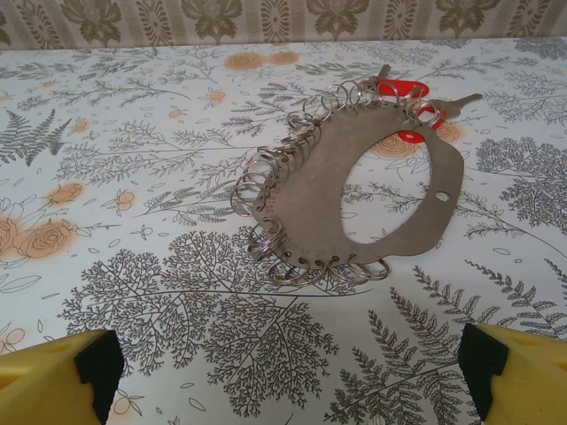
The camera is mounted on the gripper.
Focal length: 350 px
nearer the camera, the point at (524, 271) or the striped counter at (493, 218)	not in view
the point at (225, 281) distance from viewpoint (centimeters)	18.9
the point at (279, 63) compared to the point at (335, 297), nearer	point at (335, 297)
farther target (the silver key blade at (461, 104), the point at (443, 270))	silver key blade at (461, 104)
